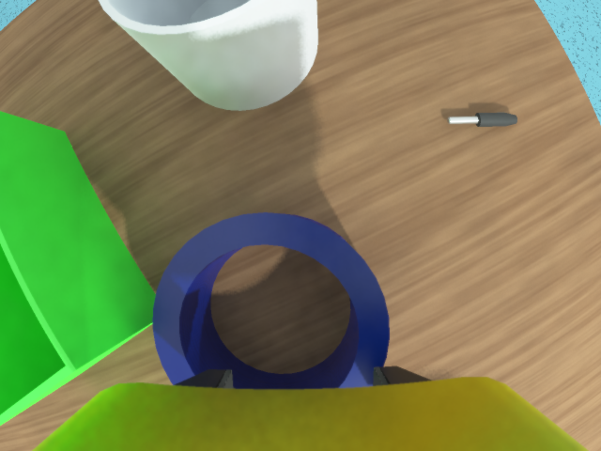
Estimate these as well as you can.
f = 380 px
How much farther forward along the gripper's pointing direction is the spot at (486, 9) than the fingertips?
Approx. 2 in.

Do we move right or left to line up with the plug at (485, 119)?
Right.

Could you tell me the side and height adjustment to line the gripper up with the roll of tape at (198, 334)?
Left: 2 in, up: 0 in.

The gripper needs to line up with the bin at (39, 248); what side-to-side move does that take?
Left: 4 in.

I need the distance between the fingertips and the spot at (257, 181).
Approx. 4 in.

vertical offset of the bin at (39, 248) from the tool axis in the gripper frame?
Up: 2 in.

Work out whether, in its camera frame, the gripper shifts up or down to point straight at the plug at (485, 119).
Up.

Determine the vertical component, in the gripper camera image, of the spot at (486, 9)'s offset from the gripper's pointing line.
Up: 8 in.

